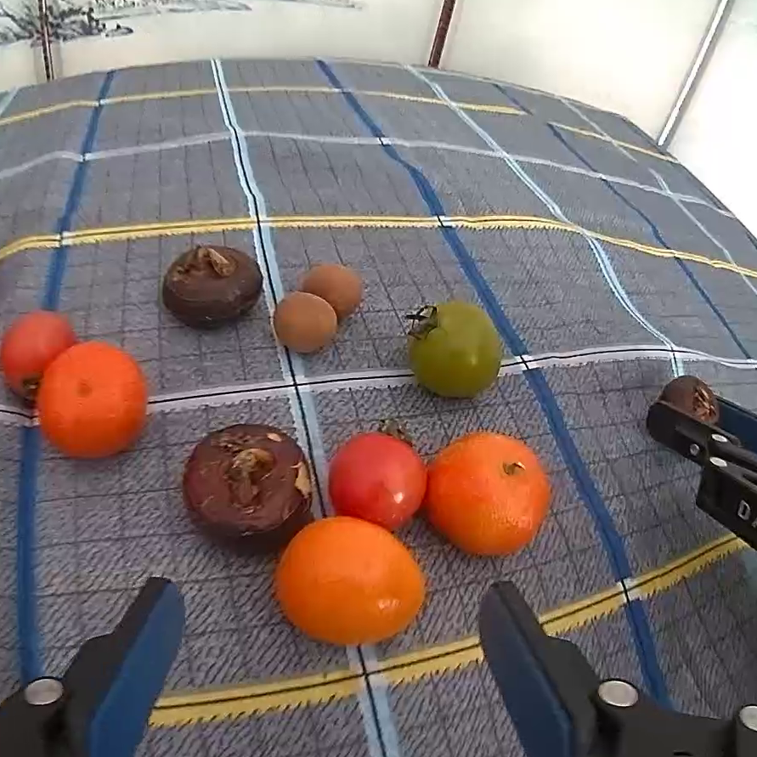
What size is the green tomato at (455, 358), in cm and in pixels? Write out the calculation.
Actual size ≈ 3.7 cm
Endpoints: (454, 301), (456, 397)
Apparent size = √((456 - 454)² + (397 - 301)²) = 96 px
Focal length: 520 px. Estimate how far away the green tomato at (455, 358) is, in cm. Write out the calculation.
Depth = focal length × actual size / apparent size = 520 × 3.7 / 96 = 20.0 cm
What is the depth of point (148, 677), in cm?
8.3
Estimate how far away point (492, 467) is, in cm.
15.4
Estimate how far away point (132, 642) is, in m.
0.08
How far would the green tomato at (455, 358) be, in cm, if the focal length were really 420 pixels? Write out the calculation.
Depth = focal length × actual size / apparent size = 420 × 3.7 / 96 = 16.2 cm
